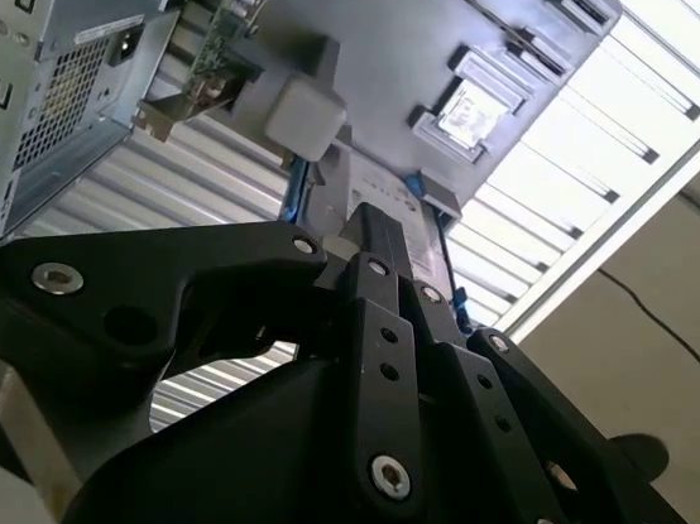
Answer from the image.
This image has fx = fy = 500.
Measure how much further back point x=296, y=339 is relative to point x=248, y=482. (Unit: cm) No need to be exact. Return JSON. Answer: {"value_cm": 5}
What distance separates point x=622, y=323 from the camera (cm)? No need to be exact. Return JSON. Answer: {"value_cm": 145}
Point x=508, y=365 from point x=248, y=482, distance (cm)? No need to be exact. Return JSON. Answer: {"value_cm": 7}
Point x=162, y=253 and point x=41, y=433: which is further from the camera? Return JSON. Answer: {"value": "point x=162, y=253"}
Is point x=252, y=5 nearer than 20 cm to the camera or not? Return JSON. Answer: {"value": false}
Measure the straight-line distance from point x=296, y=339 to point x=622, y=323. (Unit: cm) No need to be exact. Return JSON. Answer: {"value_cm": 158}
What distance separates point x=162, y=253 from point x=41, y=433 (cm)? No need to be exact. Return JSON. Answer: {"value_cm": 3}
What depth does the camera see point x=508, y=365 at (cm)? No need to be exact. Return JSON. Answer: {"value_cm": 11}
